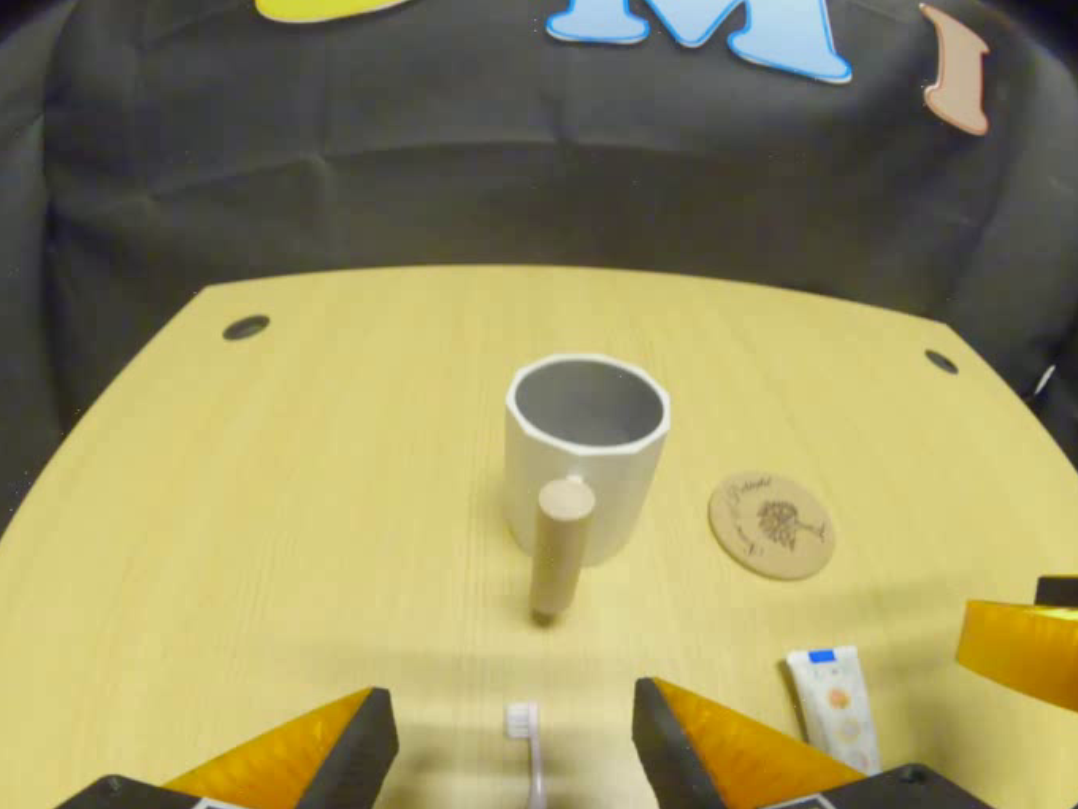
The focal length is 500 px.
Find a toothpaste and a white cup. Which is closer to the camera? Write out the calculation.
Toothpaste: pixel (834, 705), depth ~ 23.2 cm
White cup: pixel (585, 452), depth ~ 25.8 cm
Compare the depths: 23.2 < 25.8
Answer: toothpaste
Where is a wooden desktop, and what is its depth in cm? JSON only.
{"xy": [249, 532], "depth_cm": 34.4}
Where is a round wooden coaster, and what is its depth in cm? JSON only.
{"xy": [772, 525], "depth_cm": 35.2}
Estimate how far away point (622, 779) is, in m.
0.226
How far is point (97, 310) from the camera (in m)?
0.738
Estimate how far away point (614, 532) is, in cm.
31.3
